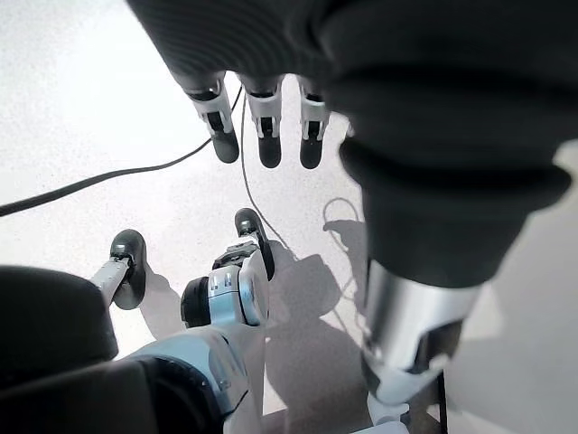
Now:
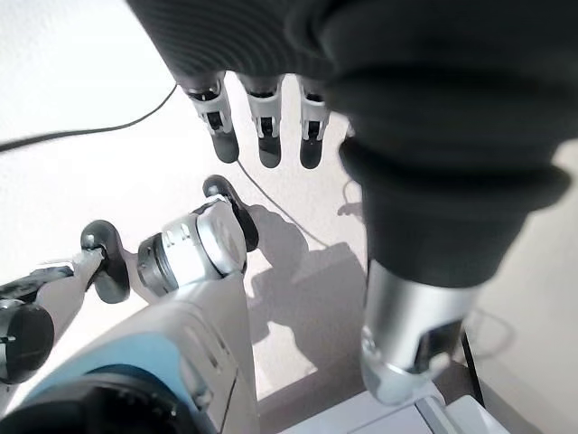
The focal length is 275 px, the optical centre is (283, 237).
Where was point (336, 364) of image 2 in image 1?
[320, 402]
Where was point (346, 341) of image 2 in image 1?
[333, 381]
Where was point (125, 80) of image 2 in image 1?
[181, 109]
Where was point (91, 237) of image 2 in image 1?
[122, 246]
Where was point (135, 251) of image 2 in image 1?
[154, 262]
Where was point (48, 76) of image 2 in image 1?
[111, 91]
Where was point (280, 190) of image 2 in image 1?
[298, 228]
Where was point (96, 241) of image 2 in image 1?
[125, 251]
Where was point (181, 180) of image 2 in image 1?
[212, 205]
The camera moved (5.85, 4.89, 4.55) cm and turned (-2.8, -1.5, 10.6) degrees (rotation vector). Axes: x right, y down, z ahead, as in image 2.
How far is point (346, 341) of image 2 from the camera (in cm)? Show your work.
In image 1: (333, 381)
Lens distortion: small
Without the rotation = (333, 381) rotated by (2.8, 1.5, -10.6) degrees = (363, 353)
Disparity in x = 363 - 346 = 17 px
Pixels from centre = 363 - 283 = 80 px
Depth = (focal length × move right - pixels from centre × move ahead) / disparity = (275 × 5.85 - 80 × 4.55) / 17 = (1608.75 - 364) / 17 = 1244.75 / 17 = 73.2 cm
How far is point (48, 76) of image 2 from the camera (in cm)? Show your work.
In image 1: (111, 91)
Lens distortion: too large to triangulate
Estimated depth ≈ 57.6 cm
